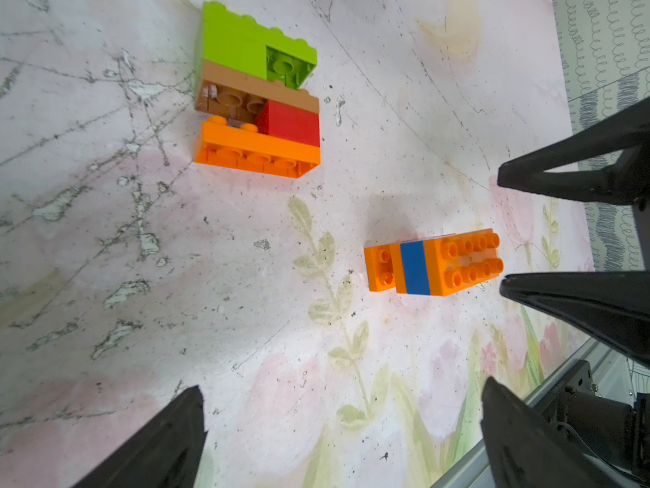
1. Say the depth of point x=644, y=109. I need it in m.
Around 0.124 m
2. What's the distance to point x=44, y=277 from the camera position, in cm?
Around 13.1 cm
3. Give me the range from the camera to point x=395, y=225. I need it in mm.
Around 239 mm
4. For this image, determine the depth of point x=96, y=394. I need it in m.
Around 0.137 m
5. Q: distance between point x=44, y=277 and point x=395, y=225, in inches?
Around 8.3 in
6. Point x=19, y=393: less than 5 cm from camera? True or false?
False
